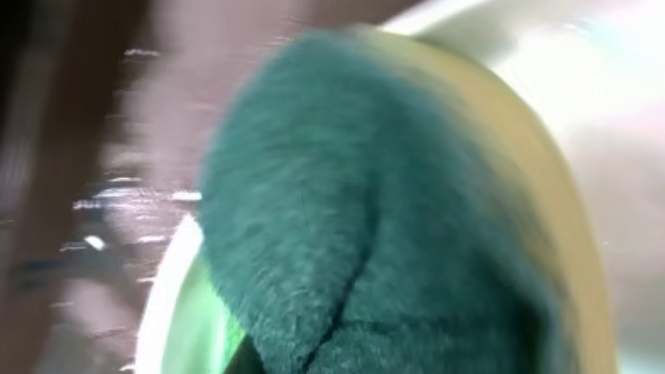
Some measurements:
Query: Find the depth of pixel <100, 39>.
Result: Approx. 9.7 cm
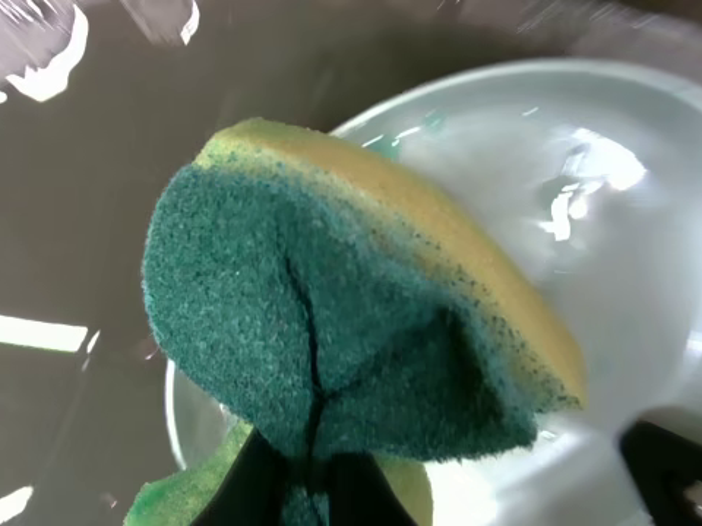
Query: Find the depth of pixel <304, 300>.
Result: Approx. 7.1 cm
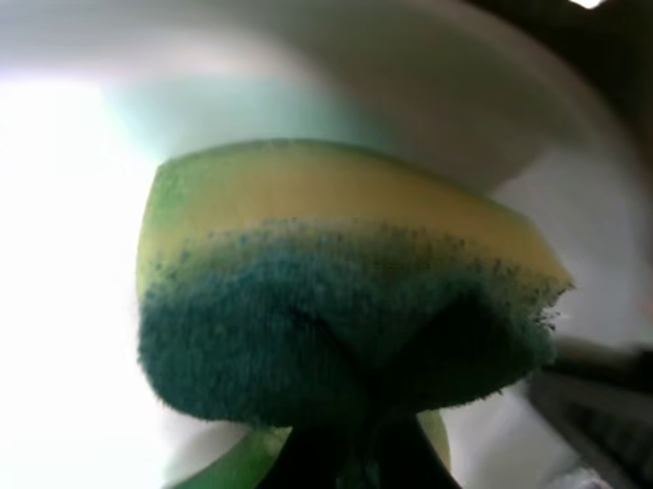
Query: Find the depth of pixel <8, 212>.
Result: Approx. 7.8 cm
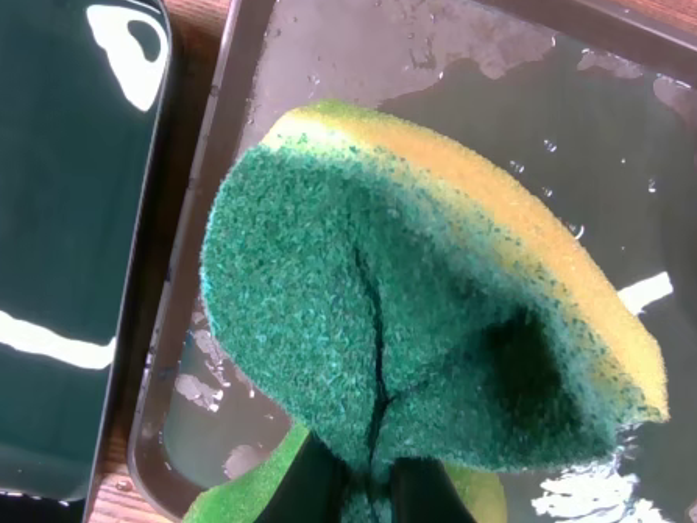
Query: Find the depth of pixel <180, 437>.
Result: Approx. 26.7 cm
